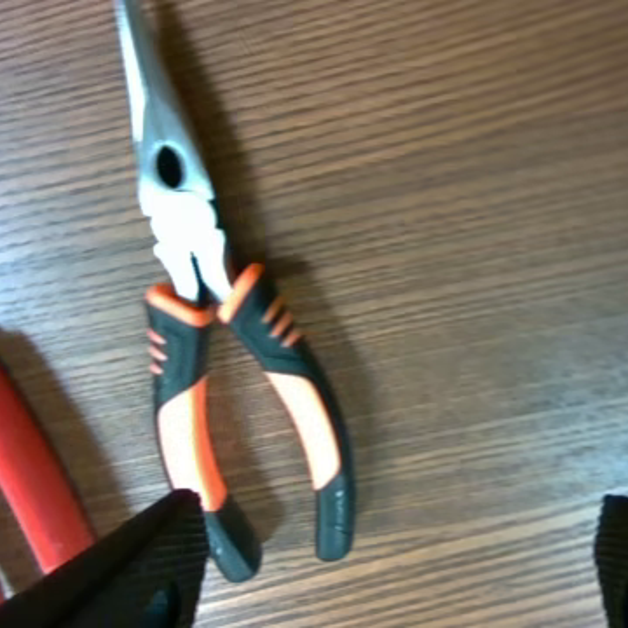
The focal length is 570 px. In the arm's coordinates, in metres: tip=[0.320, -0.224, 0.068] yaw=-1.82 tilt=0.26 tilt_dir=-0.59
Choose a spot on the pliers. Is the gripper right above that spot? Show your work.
Pliers: at (204, 297)
Spot straight below the gripper: (377, 376)
Error right in the picture ~ -0.048 m
Error up in the picture ~ 0.026 m
Picture right, in the arm's axes = (cos(yaw), sin(yaw)) = (cos(-1.82), sin(-1.82)) = (-0.247, -0.969)
Picture up, in the arm's axes = (-sin(yaw), cos(yaw)) = (0.969, -0.247)
Move = error right * picture right + error up * picture up = -0.048 * (-0.247, -0.969) + 0.026 * (0.969, -0.247) = (0.037, 0.040) m
Goal = tip + move = (0.320, -0.224) + (0.037, 0.040) = (0.357, -0.184) m
Length of the move = sqrt(0.037**2 + 0.040**2) = 0.054 m
Lined up (within 0.02 m)? 0.054 >= 0.02, so no
